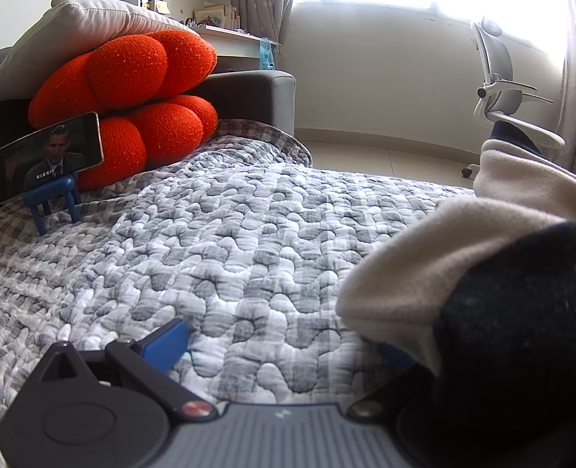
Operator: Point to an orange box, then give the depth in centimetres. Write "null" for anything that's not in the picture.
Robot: null
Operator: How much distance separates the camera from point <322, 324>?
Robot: 14.7 centimetres
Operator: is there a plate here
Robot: No
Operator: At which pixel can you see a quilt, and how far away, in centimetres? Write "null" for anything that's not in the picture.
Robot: <247, 234>, 22.2 centimetres
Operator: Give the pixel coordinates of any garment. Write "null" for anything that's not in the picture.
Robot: <461, 262>
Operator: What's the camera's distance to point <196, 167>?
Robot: 38.6 centimetres
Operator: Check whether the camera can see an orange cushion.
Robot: Yes
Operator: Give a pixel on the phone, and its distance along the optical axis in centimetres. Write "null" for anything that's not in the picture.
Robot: <48, 156>, 26.5 centimetres
